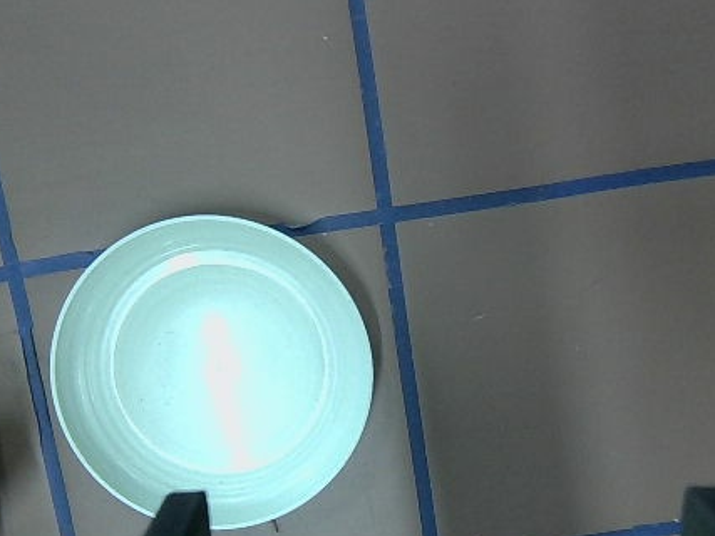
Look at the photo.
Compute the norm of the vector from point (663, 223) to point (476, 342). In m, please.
about 0.142 m
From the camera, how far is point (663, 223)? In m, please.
about 0.496 m
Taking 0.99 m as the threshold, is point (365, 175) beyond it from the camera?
no
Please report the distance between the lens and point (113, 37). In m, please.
about 0.491 m
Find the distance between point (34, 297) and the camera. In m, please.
about 0.506 m
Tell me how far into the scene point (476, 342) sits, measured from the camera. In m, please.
about 0.504 m
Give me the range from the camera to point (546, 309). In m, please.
about 0.502 m
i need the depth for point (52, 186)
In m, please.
about 0.500 m
